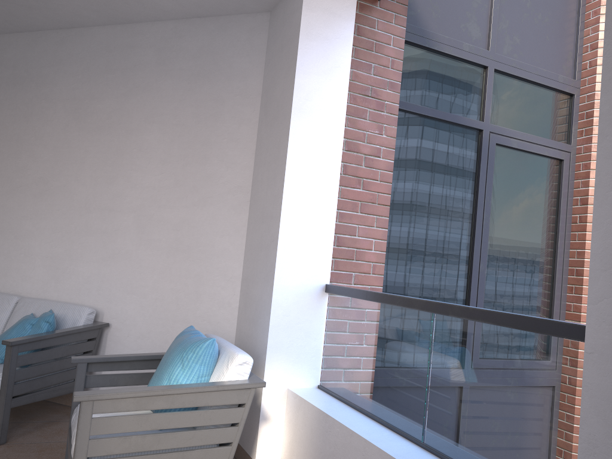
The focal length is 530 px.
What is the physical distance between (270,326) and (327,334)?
34 cm

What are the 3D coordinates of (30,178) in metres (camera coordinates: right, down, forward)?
(-2.20, -0.40, 4.24)

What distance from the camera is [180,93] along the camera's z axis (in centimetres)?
382

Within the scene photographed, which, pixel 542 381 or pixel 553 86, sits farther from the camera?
pixel 553 86

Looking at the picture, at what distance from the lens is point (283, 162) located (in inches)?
121

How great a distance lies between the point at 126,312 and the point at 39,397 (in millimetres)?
771

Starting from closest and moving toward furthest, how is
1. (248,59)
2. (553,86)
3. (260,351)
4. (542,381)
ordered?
(542,381), (260,351), (248,59), (553,86)

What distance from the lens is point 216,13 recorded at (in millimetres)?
3734

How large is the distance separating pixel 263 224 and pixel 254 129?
2.40ft

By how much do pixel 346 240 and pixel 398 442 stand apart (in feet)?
4.18

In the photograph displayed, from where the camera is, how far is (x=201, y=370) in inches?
97.0

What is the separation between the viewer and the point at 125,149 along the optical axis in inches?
155

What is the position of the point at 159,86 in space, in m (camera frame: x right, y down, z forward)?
(-1.07, -1.05, 3.89)

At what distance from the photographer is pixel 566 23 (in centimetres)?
444

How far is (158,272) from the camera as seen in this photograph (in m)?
3.74

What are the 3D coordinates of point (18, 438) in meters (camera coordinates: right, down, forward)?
(-1.71, 1.25, 3.17)

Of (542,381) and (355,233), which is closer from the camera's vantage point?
(542,381)

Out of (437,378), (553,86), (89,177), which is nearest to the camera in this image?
(437,378)

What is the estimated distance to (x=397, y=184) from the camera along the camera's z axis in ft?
12.1

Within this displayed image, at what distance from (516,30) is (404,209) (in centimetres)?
180

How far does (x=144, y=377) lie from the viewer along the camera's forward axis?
293cm

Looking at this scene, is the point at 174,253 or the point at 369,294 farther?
the point at 174,253

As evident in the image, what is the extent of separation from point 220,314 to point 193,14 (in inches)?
83.9
